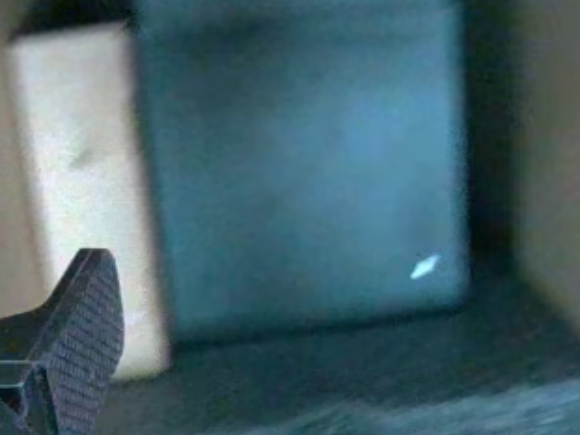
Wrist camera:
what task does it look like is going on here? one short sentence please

it looks like the gripper is reaching in toward some box-shaped items, maybe to pick one up.

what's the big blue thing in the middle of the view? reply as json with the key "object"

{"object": "a blurry blue box-like block"}

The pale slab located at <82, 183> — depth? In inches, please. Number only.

16.1

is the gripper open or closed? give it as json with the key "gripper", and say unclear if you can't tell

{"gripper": "unclear, only one finger is in view"}

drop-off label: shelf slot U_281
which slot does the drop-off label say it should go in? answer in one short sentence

it should go in shelf slot U_281.

